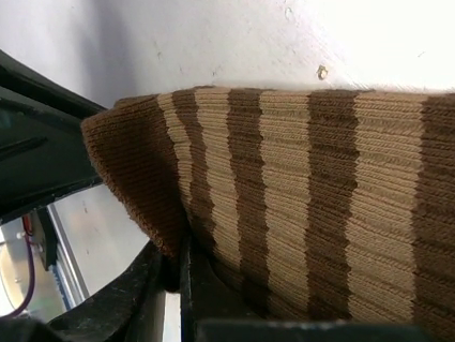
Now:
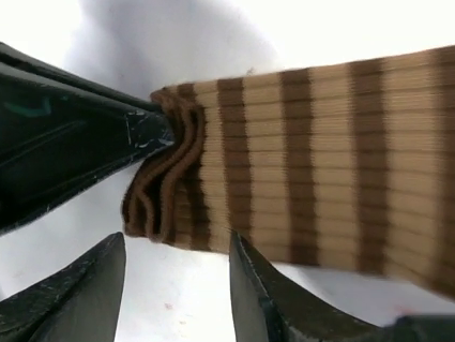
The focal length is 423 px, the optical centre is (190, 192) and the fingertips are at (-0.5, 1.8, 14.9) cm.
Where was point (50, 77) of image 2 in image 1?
[17, 88]
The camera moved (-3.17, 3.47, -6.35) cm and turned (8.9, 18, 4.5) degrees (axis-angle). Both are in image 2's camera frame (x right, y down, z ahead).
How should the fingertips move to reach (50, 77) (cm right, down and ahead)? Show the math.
Same point in image 1: (17, 88)
Lens distortion: small
Corrected for the turn = (17, 88) rotated by (-8.9, -18, -4.5) degrees = (-167, 164)
Parallax in x = -167 - 50 = -217 px
Pixels from centre = -167 - 190 = -357 px
Depth = (focal length · move right - pixels from centre · move ahead) / parallax = (423 · (-3.17) - (-357) · (-6.35)) / (-217) = (-1340.91 - 2266.95) / (-217) = -3607.86 / (-217) = 16.6 cm
Right of the camera = (x - centre x) · depth / focal length = (50 - 190) · 16.6 / 423 = -5.5 cm
Down from the camera = (y - centre y) · depth / focal length = (77 - 192) · 16.6 / 423 = -4.5 cm
Offset = (right, down, depth) - fingertips = (-5.5, -4.5, 16.6) - (-0.5, 1.8, 14.9) = (-5.0, -6.3, 1.7) cm
Between the fingers? no
